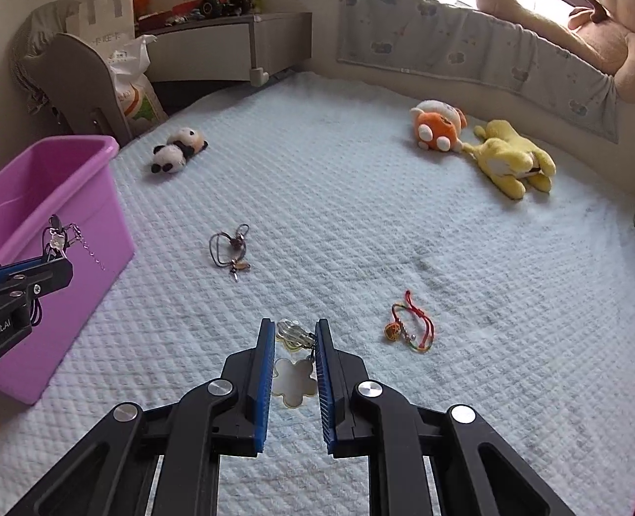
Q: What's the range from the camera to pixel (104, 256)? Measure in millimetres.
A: 329 mm.
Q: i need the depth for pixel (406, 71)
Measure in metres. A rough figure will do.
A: 0.91 m.
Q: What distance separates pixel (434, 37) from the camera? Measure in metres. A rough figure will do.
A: 0.78 m.
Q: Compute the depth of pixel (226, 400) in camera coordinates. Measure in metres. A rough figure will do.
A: 0.07 m.
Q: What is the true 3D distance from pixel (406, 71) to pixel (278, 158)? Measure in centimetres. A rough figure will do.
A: 70 cm.
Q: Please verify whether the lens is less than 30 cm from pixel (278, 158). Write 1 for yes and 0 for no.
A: 0
